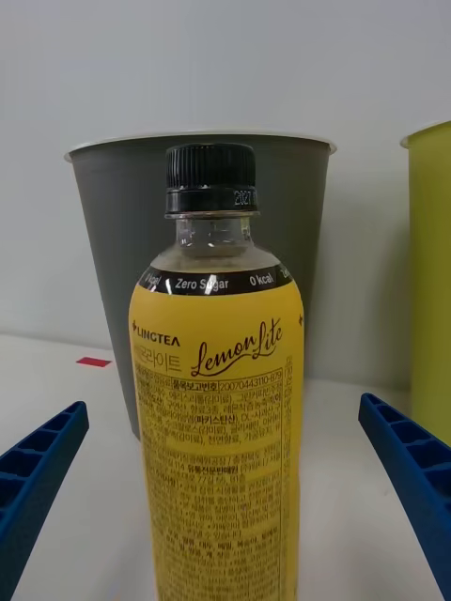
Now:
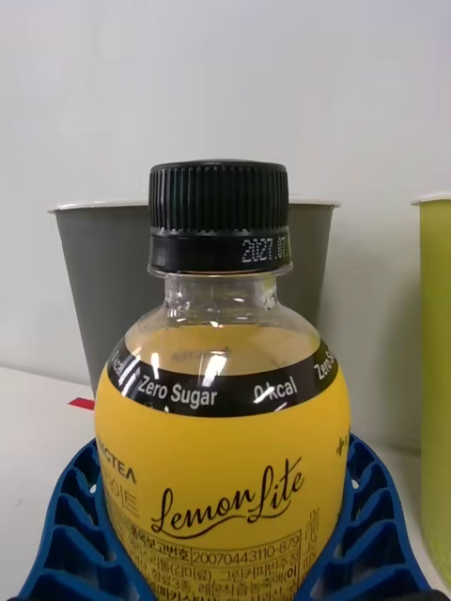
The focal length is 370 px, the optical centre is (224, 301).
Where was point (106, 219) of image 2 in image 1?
[122, 154]
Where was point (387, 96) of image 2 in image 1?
[379, 46]
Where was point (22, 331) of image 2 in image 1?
[26, 297]
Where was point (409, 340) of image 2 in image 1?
[400, 284]
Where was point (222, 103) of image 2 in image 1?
[219, 60]
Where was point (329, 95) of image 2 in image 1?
[323, 48]
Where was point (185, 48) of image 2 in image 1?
[182, 4]
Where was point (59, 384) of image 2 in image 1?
[66, 347]
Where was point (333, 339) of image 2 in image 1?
[329, 287]
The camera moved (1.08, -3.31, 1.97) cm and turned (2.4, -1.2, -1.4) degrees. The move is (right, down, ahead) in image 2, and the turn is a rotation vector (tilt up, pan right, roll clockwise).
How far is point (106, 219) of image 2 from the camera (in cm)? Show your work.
Same point in image 1: (122, 154)
Lens distortion: small
Without the rotation = (122, 154) rotated by (-2.4, 1.2, 1.4) degrees = (135, 170)
Shift in y = 170 - 219 = -49 px
Pixels from centre = 170 - 301 = -131 px
Depth = (focal length · move down - pixels from centre · move ahead) / shift = (370 · (-3.31) - (-131) · 1.97) / (-49) = (-1224.7 - (-258.07)) / (-49) = -966.63 / (-49) = 19.7 cm
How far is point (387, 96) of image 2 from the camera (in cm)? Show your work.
Same point in image 1: (379, 46)
Lens distortion: small
Without the rotation = (379, 46) rotated by (-2.4, 1.2, 1.4) degrees = (390, 70)
Shift in y = 70 - 96 = -26 px
Pixels from centre = 70 - 301 = -231 px
Depth = (focal length · move down - pixels from centre · move ahead) / shift = (370 · (-3.31) - (-231) · 1.97) / (-26) = (-1224.7 - (-455.07)) / (-26) = -769.63 / (-26) = 29.6 cm
